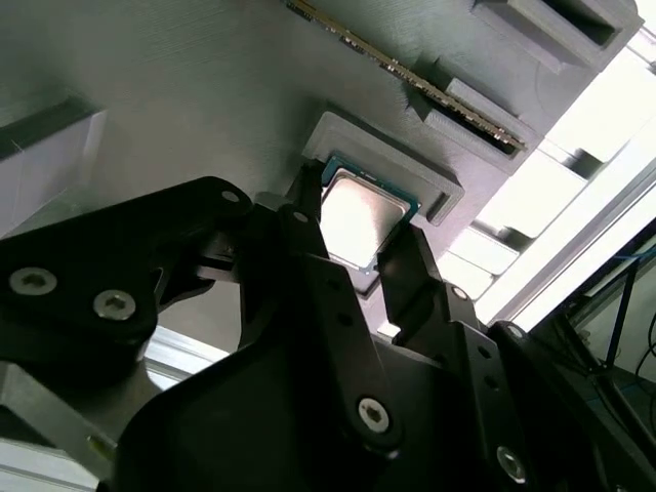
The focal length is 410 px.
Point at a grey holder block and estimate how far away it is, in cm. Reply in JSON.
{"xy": [340, 133], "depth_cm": 13.7}
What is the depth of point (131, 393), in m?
0.067
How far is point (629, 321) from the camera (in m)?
1.164
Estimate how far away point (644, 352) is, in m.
1.235
